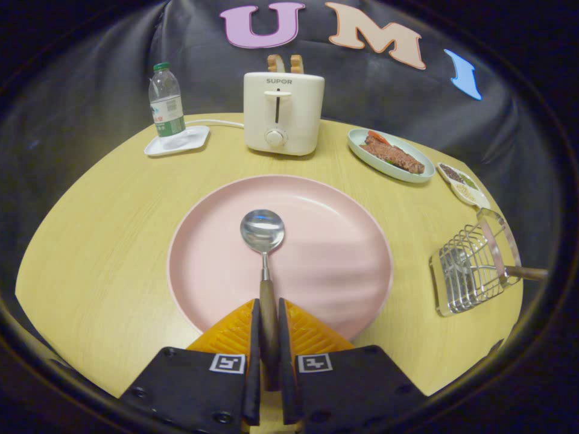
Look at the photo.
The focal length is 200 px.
Where in the image do you see a wooden table, and how far from the camera (in cm)? Answer: <111, 241>, 19.1 cm
What's the distance from my viewpoint to the spot at pixel <378, 202>? Answer: 28.1 cm.
Locate a white toaster and estimate the distance from the camera (cm). Answer: <283, 113>, 26.4 cm
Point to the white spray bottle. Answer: I don't see any white spray bottle in this image.
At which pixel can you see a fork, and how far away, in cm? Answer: This image doesn't seem to have a fork in it.
